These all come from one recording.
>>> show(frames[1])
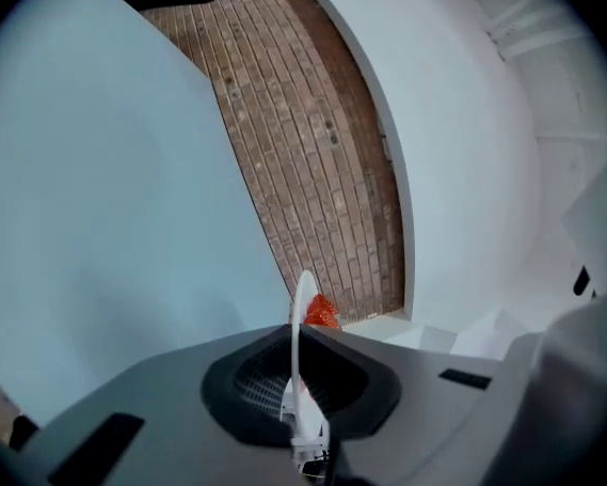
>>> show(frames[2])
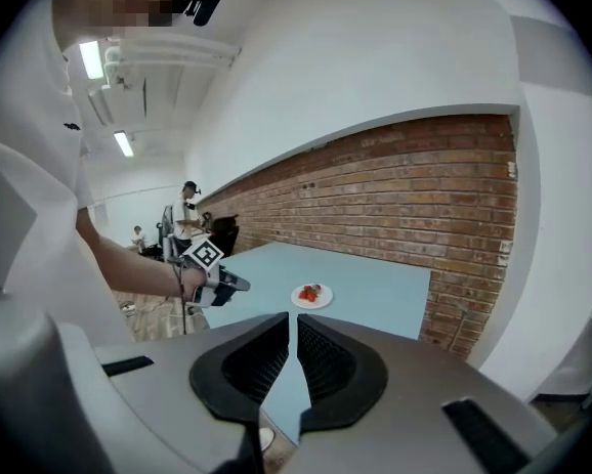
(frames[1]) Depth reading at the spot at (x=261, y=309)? 484 millimeters
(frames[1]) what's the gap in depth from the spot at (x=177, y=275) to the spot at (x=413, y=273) 521 millimeters
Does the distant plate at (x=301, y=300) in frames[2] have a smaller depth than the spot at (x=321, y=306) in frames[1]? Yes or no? no
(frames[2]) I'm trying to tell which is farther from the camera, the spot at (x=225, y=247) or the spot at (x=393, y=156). the spot at (x=225, y=247)
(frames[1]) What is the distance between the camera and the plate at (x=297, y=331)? 97 millimeters
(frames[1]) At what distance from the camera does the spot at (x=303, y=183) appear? 687 millimeters
